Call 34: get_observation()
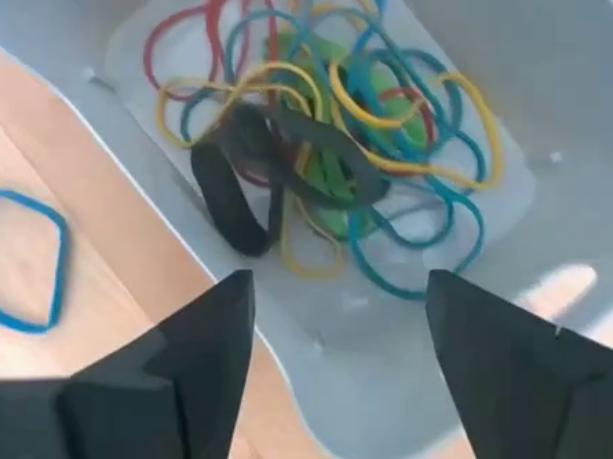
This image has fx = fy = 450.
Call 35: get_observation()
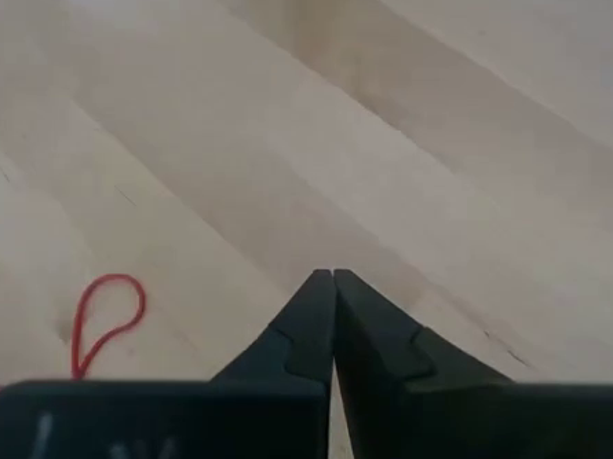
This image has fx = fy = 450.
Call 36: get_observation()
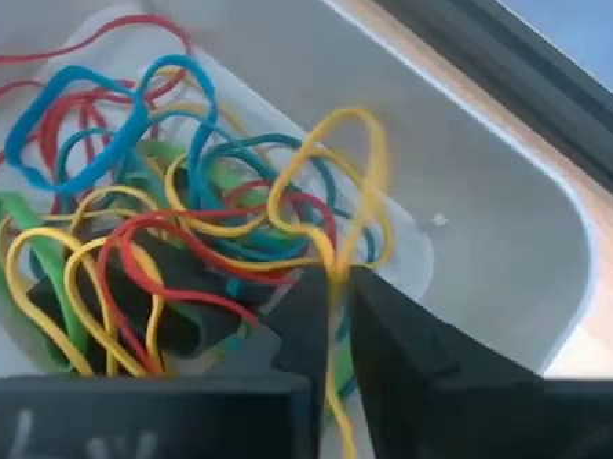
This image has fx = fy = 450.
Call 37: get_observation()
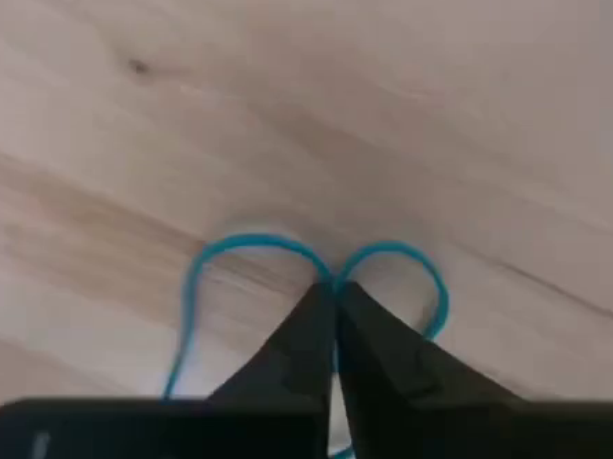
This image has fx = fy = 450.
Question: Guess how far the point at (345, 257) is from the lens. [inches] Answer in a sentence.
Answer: Its depth is about 3.8 in.

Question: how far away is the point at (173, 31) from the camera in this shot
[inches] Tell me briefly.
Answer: About 3.1 in from the camera.

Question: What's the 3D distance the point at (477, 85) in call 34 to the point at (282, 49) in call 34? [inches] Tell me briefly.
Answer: Estimated: 3.3 in.

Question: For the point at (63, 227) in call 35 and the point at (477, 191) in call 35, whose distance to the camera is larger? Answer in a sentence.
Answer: The point at (63, 227) in call 35 is the farther one.

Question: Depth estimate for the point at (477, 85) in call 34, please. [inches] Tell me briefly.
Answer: Close to 7.6 in.

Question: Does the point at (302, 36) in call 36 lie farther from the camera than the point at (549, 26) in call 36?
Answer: Nope

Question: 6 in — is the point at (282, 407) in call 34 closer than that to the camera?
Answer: Nope

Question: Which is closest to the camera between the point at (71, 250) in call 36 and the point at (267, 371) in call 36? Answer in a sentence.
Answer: I'd say the point at (267, 371) in call 36.

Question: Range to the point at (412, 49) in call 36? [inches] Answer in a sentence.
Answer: The depth is 7.4 in.

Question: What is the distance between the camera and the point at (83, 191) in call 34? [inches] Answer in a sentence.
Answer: It's about 7.8 in away.

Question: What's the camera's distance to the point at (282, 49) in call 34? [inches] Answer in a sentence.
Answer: The depth is 7.5 in.

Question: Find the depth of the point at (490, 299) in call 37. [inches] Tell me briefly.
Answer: 4.0 in, roughly.

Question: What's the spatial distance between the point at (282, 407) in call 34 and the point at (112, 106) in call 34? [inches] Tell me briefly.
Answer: Roughly 5.9 in in a straight line.

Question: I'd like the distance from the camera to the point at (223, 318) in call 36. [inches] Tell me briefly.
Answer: 5.3 in or so.

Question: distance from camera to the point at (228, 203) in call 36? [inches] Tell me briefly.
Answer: Approximately 5.9 in.

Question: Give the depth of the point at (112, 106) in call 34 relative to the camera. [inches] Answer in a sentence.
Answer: The point at (112, 106) in call 34 sits about 7.0 in away.

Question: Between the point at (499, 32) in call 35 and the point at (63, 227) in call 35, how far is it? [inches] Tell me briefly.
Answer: About 9.5 in, straight-line.

